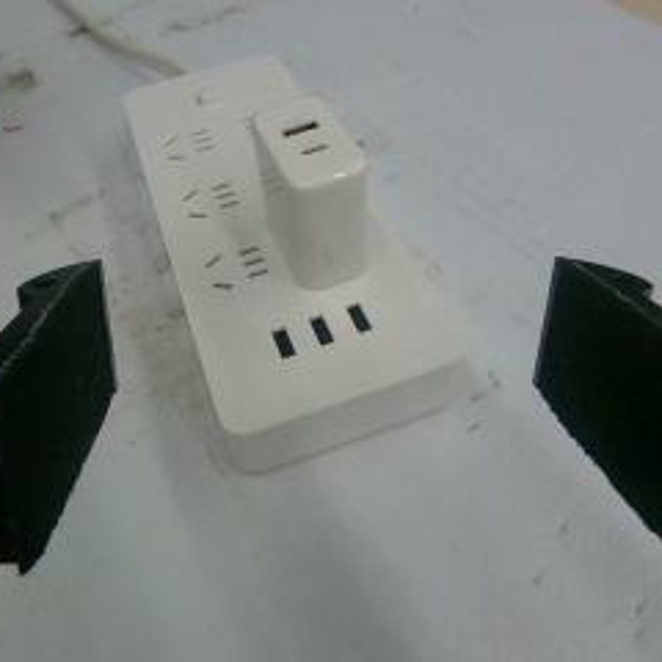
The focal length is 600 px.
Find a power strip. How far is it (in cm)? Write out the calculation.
Position in the image: (302, 318)
Edge pixels: (179, 286), (380, 226)
Size in pixels = √((380 - 179)² + (286 - 226)²) = 210 px
Actual size ≈ 8.1 cm
Depth = focal length × actual size / size in pixels = 600 × 8.1 / 210 = 23.1 cm
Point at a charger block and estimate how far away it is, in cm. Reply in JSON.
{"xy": [315, 188], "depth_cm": 18.3}
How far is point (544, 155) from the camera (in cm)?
29.4
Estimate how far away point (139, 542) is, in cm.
20.0
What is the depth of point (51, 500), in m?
0.09
